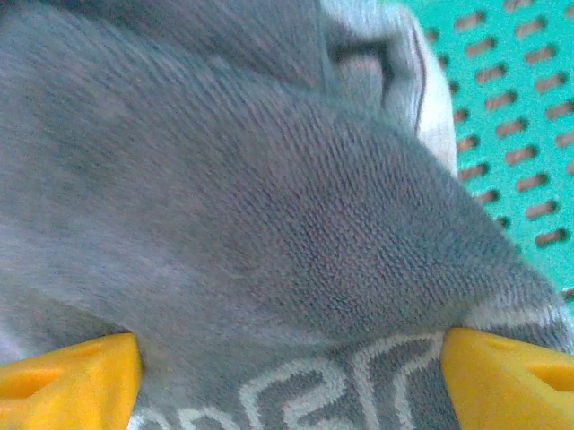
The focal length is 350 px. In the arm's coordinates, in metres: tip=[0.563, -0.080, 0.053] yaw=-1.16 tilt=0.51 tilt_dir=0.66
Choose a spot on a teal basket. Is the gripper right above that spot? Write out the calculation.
Teal basket: pixel (511, 107)
Spot straight below the gripper: (292, 347)
Error right in the image ≈ 0.068 m
Error up in the image ≈ 0.069 m
Image right, in the arm's axes = (cos(yaw), sin(yaw)) = (cos(-1.16), sin(-1.16)) = (0.399, -0.917)
Image up, in the arm's axes = (-sin(yaw), cos(yaw)) = (0.917, 0.399)
Move = error right × image right + error up × image up = 0.068 × (0.399, -0.917) + 0.069 × (0.917, 0.399) = (0.090, -0.035) m
Goal = tip + move = (0.563, -0.080) + (0.090, -0.035) = (0.653, -0.115) m
Length of the move = √(0.090² + (-0.035)²) = 0.097 m
Lined up (within 0.02 m)? 0.097 ≥ 0.02, so no
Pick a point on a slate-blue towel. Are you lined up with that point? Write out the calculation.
Slate-blue towel: pixel (269, 206)
Spot straight below the gripper: (292, 347)
Error right in the image ≈ -0.001 m
Error up in the image ≈ 0.037 m
Image right, in the arm's axes = (cos(yaw), sin(yaw)) = (cos(-1.16), sin(-1.16)) = (0.399, -0.917)
Image up, in the arm's axes = (-sin(yaw), cos(yaw)) = (0.917, 0.399)
Move = error right × image right + error up × image up = -0.001 × (0.399, -0.917) + 0.037 × (0.917, 0.399) = (0.034, 0.016) m
Goal = tip + move = (0.563, -0.080) + (0.034, 0.016) = (0.597, -0.064) m
Length of the move = √(0.034² + 0.016²) = 0.038 m
Lined up (within 0.02 m)? 0.038 ≥ 0.02, so no
